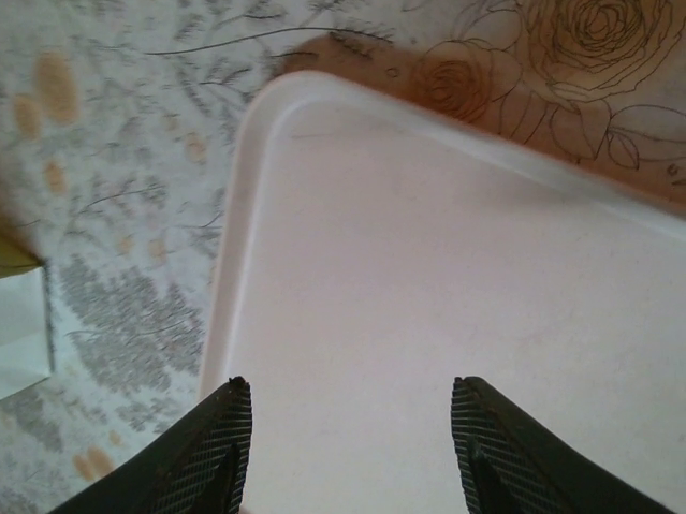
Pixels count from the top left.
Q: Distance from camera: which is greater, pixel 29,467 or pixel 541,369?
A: pixel 29,467
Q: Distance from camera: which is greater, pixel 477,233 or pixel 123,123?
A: pixel 123,123
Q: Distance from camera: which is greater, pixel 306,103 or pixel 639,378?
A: pixel 306,103
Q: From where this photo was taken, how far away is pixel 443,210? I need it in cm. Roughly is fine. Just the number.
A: 14
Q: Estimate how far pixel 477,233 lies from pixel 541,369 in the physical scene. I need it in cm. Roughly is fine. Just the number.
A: 5
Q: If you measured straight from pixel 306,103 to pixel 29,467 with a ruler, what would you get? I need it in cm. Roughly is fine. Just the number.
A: 53
